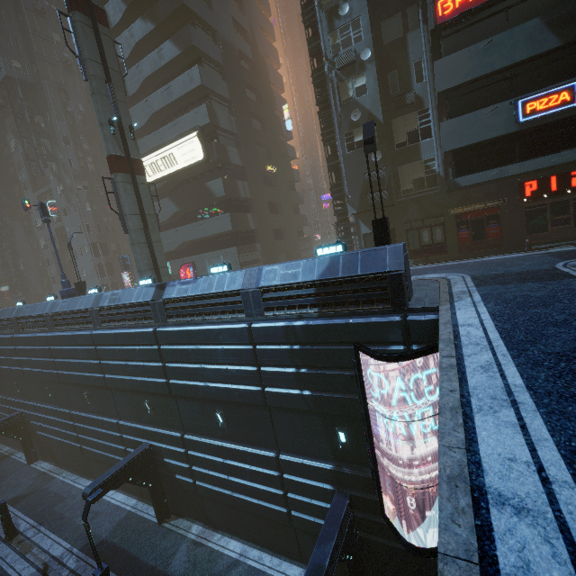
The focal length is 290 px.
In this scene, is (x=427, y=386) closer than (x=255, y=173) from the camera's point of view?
Yes

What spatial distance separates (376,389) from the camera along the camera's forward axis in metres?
9.84

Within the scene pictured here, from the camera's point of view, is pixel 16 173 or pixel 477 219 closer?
pixel 477 219

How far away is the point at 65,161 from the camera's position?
39000mm

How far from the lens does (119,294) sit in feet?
55.6

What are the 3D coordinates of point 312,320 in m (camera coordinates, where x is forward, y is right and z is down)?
(10.53, 0.91, 1.20)

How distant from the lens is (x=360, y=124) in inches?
728

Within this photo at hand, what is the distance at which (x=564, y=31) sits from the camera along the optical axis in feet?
41.4

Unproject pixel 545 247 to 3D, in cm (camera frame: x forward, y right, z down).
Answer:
(1547, 1385, -220)

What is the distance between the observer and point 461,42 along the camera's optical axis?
1455 centimetres

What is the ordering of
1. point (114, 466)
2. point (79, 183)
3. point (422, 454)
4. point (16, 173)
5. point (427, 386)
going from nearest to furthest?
point (427, 386), point (422, 454), point (114, 466), point (79, 183), point (16, 173)

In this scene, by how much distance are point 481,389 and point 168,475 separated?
1866 cm

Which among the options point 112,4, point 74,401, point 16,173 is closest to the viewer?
point 74,401

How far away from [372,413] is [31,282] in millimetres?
59176

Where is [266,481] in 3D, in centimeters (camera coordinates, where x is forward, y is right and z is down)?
(1326, -97, 893)

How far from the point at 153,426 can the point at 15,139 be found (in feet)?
170

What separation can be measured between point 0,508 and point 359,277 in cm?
2599

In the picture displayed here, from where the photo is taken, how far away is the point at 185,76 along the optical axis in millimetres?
24266

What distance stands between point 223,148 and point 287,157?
1398cm

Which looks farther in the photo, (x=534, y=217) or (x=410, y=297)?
(x=534, y=217)

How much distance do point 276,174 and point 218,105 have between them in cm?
946

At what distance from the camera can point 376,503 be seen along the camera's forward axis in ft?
35.4

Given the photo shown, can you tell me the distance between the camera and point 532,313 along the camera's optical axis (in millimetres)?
6824
